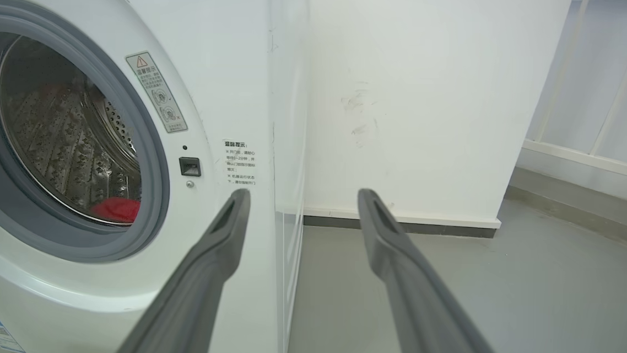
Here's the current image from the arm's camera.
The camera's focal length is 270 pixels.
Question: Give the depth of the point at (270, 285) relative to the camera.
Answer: about 35.3 centimetres

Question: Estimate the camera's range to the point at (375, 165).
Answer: about 93.7 centimetres

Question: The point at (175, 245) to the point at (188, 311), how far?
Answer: about 34.4 centimetres

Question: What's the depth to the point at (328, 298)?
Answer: about 74.2 centimetres

